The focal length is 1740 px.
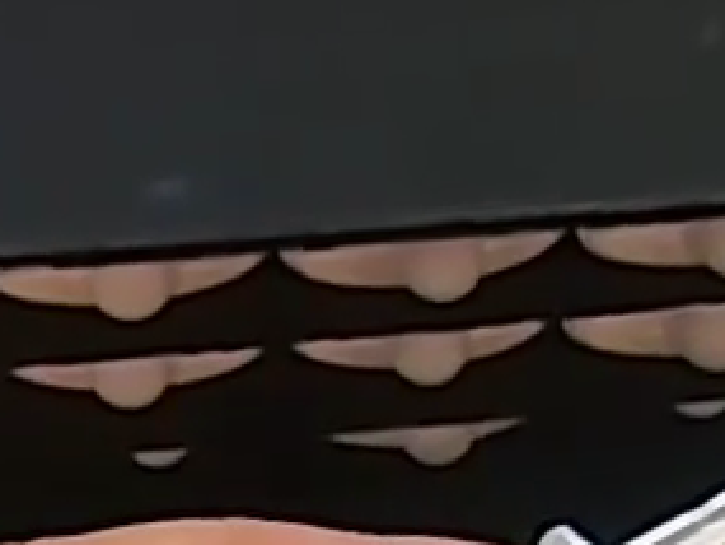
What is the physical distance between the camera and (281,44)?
380 mm

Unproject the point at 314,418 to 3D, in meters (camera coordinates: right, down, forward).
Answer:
(-0.011, 0.032, 0.378)

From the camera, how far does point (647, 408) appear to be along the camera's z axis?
1.239 ft

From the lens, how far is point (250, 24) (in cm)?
38.1

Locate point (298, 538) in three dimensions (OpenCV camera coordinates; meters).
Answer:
(-0.010, 0.040, 0.263)

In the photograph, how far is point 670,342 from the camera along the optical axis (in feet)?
1.21

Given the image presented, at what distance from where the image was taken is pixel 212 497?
376mm

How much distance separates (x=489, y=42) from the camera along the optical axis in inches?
15.31

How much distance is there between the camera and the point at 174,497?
0.37 m

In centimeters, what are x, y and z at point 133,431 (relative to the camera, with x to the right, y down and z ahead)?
(-4.9, 3.4, 37.0)

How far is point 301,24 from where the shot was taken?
385mm

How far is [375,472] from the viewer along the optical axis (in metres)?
0.38
